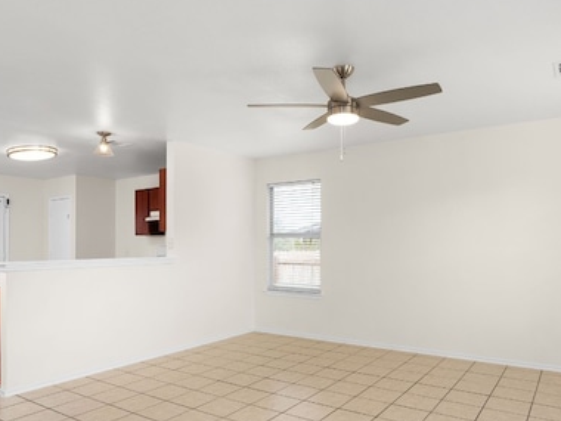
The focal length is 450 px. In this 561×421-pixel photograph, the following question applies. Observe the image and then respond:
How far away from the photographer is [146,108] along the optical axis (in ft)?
13.8

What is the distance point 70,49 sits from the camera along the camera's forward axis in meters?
3.00

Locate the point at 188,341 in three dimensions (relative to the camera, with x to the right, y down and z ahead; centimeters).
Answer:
(-114, 164, 546)

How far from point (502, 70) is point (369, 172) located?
94.1 inches

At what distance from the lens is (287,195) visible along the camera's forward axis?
6.38 meters

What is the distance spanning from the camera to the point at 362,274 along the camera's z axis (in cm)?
552

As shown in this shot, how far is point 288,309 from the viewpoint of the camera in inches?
241

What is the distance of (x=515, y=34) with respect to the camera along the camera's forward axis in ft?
9.00

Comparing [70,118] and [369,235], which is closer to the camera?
[70,118]

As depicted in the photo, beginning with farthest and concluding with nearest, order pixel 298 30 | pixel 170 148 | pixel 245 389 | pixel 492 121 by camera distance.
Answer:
pixel 170 148 > pixel 492 121 > pixel 245 389 > pixel 298 30

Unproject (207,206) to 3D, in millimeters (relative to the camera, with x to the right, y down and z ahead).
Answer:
(-940, -41, 5834)

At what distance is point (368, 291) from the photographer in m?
5.46

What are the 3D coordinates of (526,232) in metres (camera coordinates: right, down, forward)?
(2.48, 0.23, 4.50)

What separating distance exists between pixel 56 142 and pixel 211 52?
3.42m

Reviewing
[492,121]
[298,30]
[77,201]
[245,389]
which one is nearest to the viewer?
[298,30]

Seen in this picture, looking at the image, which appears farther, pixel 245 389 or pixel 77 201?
pixel 77 201

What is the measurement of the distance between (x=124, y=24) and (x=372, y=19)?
55.3 inches

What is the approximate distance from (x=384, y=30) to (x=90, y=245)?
6837mm

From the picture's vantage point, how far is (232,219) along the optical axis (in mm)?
6215

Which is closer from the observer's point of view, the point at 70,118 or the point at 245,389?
the point at 245,389

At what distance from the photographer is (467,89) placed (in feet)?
12.0

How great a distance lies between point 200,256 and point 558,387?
4071 mm

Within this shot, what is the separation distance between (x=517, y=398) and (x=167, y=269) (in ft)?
12.6
